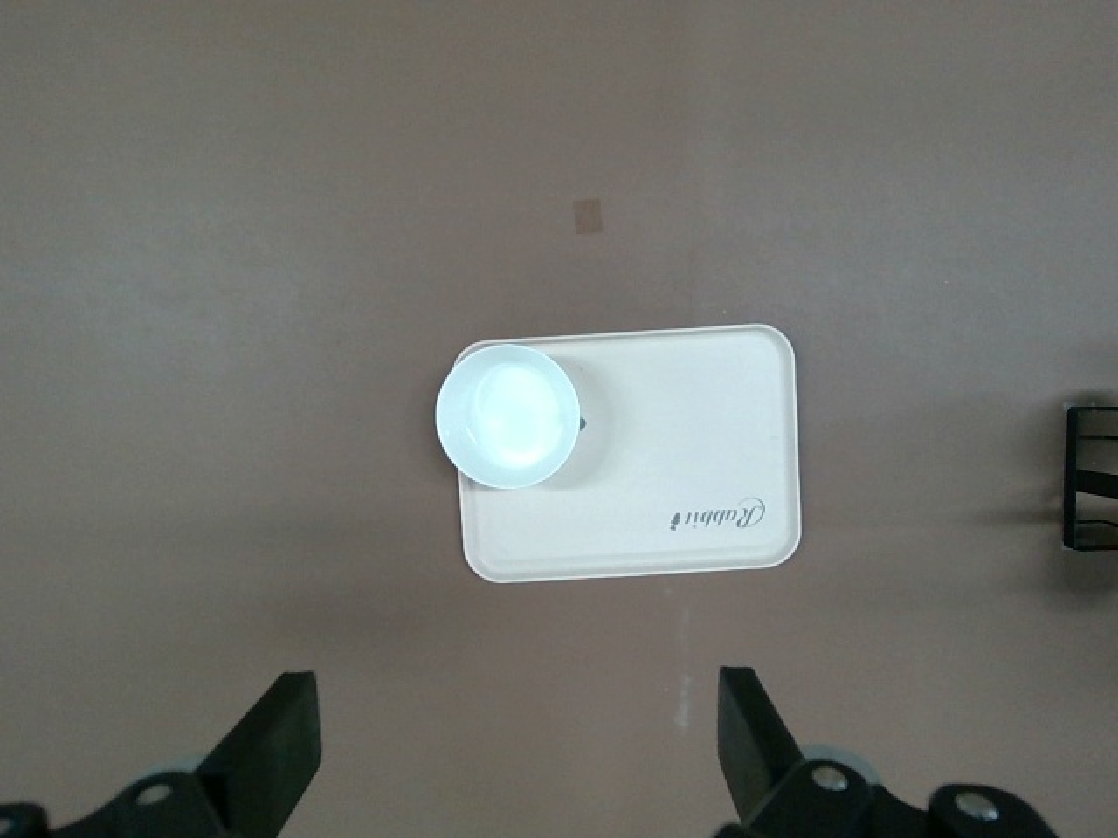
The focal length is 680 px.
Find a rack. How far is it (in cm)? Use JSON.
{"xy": [1092, 480], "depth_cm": 58.4}
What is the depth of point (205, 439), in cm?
62.0
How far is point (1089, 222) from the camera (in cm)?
59.5
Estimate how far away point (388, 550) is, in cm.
62.4
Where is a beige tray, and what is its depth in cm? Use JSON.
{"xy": [699, 439], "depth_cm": 61.2}
